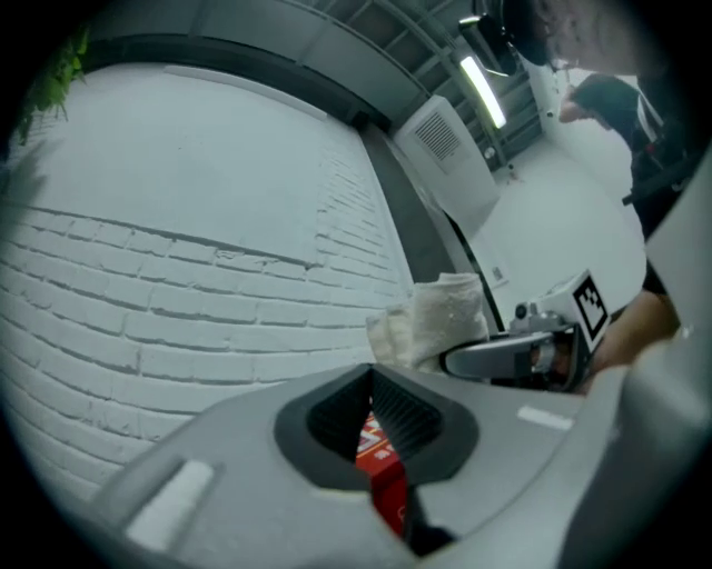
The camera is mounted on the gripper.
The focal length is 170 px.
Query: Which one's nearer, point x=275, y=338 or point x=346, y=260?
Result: point x=275, y=338
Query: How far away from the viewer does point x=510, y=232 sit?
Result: 223.4cm
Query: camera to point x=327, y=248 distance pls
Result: 56.8cm
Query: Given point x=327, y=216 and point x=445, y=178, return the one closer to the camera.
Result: point x=327, y=216
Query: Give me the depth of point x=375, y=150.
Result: 123.3cm
